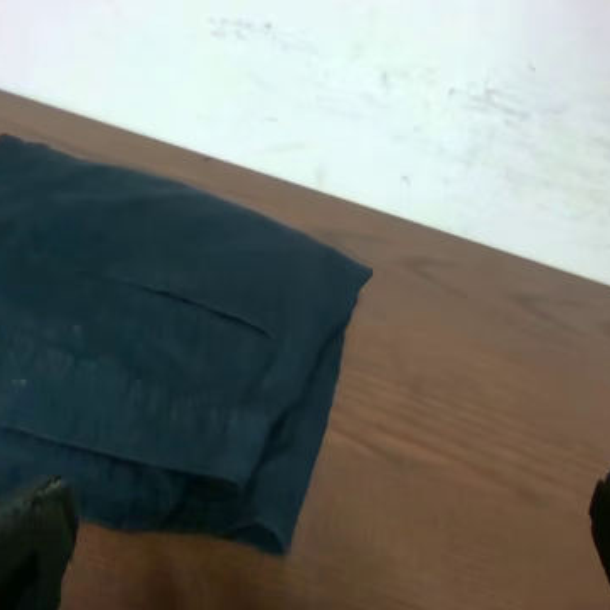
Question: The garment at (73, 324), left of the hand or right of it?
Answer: left

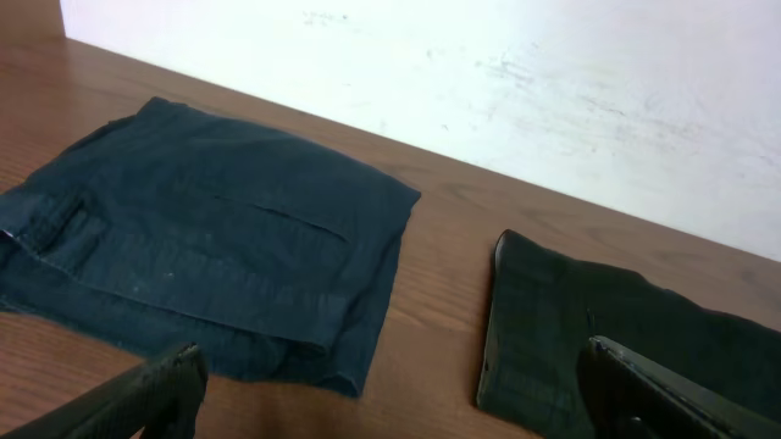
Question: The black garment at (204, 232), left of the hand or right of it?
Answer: left

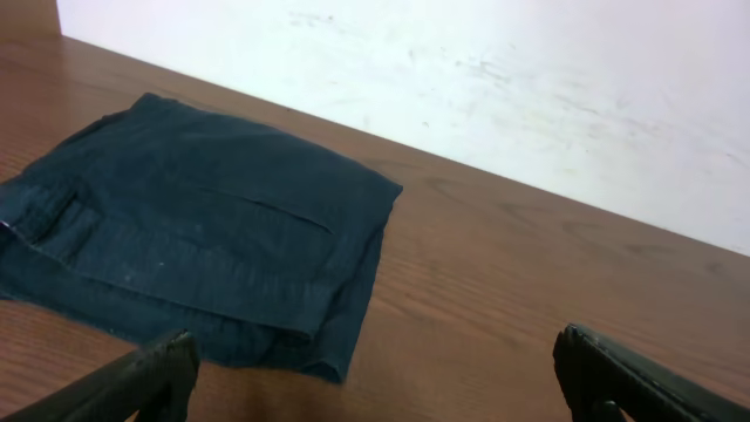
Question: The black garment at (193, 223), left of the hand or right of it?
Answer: left

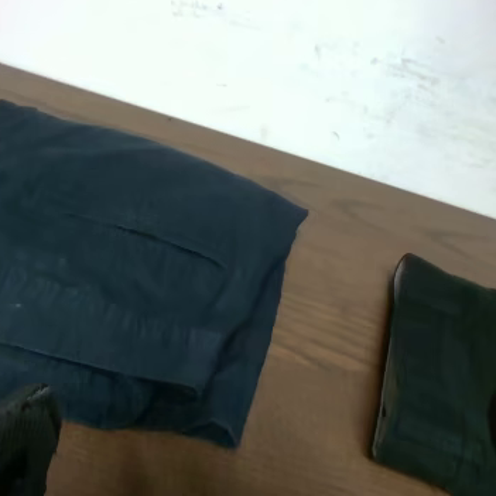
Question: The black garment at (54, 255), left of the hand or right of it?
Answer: left

